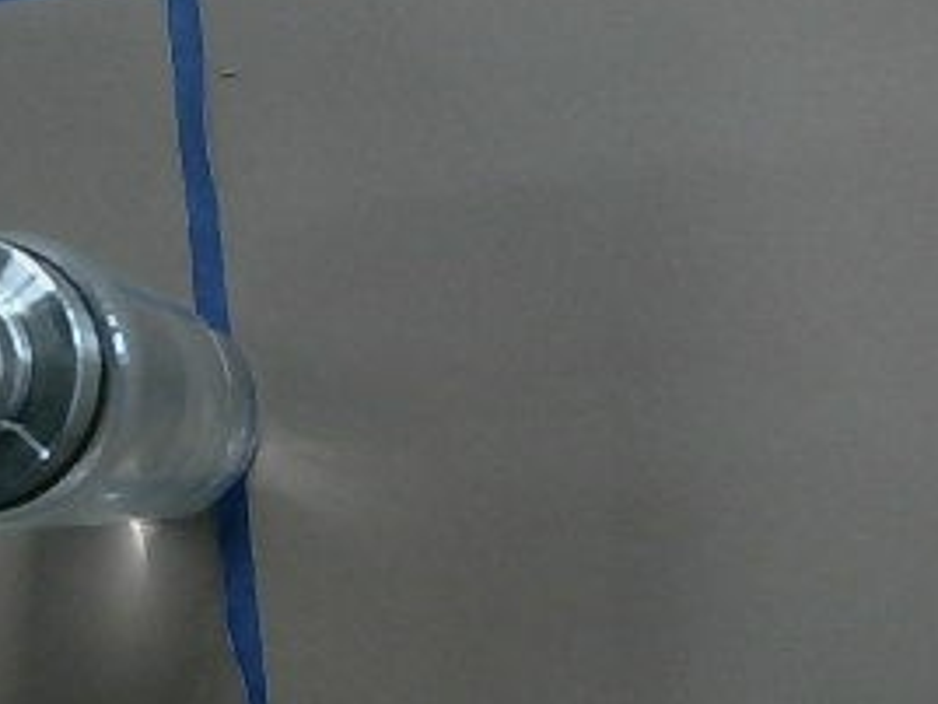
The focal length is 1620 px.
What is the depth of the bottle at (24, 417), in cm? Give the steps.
Real size ≈ 5.5 cm
Edge pixels: (24, 236), (24, 523)
Apparent size = 523 - 236 = 287 px
Depth = focal length × real size / apparent size = 1620 × 5.5 / 287 = 31.0 cm
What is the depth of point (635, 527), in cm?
43.7
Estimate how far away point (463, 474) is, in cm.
44.6
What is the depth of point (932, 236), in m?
0.436
